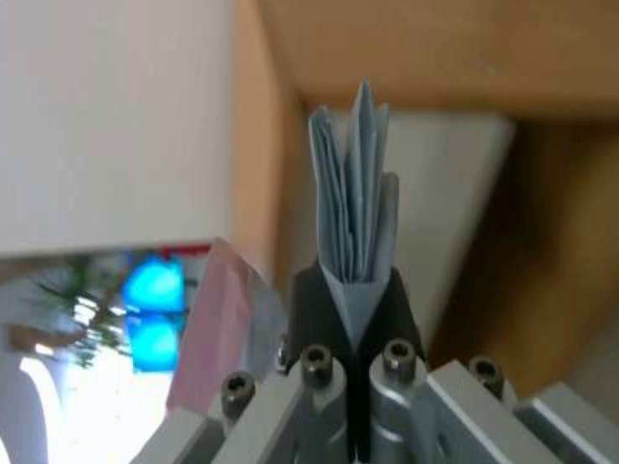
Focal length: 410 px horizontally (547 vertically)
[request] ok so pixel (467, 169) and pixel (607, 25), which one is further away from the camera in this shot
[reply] Pixel (607, 25).
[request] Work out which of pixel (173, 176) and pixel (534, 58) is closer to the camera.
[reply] It's pixel (534, 58).
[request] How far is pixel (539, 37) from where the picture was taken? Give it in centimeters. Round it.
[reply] Roughly 34 centimeters from the viewpoint.
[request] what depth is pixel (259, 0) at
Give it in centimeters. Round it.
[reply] 31 centimeters or so.
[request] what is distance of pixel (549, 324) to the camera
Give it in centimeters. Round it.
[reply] Around 51 centimeters.
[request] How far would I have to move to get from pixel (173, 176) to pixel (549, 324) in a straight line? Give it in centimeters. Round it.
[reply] Straight line: 56 centimeters.
